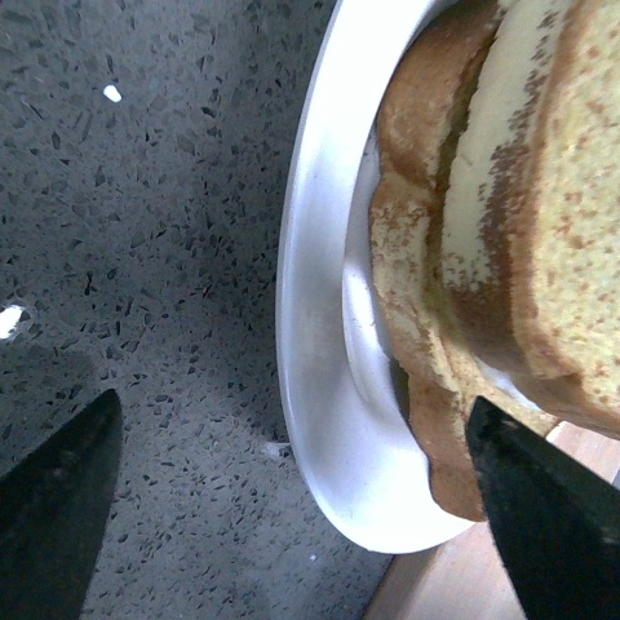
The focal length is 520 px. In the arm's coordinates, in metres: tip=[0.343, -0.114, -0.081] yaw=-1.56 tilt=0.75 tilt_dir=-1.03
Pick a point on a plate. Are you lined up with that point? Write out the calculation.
Plate: pixel (361, 459)
Going straight down, the gripper lands at: (288, 426)
Offset right in the picture ≈ 0.031 m
Offset up in the picture ≈ -0.017 m
Picture right, in the arm's axes = (cos(yaw), sin(yaw)) = (cos(-1.56), sin(-1.56)) = (0.011, -1.000)
Picture up, in the arm's axes = (-sin(yaw), cos(yaw)) = (1.000, 0.011)
Move = offset right × picture right + offset up × picture up = 0.031 × (0.011, -1.000) + (-0.017) × (1.000, 0.011) = (-0.017, -0.031) m
Target = tip + move = (0.343, -0.114) + (-0.017, -0.031) = (0.326, -0.145) m
Length of the move = √((-0.017)² + (-0.031)²) = 0.035 m
Lined up (within 0.02 m)? 0.035 ≥ 0.02, so no
